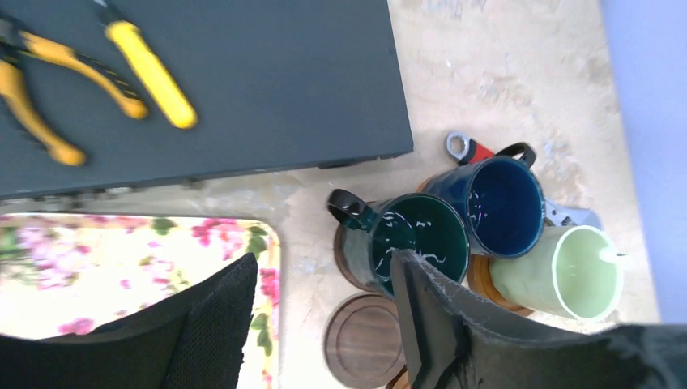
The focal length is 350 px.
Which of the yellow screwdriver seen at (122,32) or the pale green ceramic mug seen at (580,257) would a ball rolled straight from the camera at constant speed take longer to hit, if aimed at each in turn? The pale green ceramic mug.
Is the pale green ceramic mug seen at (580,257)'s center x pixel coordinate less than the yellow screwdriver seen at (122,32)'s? No.
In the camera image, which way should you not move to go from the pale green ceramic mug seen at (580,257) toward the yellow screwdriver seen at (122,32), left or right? Right.
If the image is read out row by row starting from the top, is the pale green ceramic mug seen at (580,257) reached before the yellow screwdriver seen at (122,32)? No.
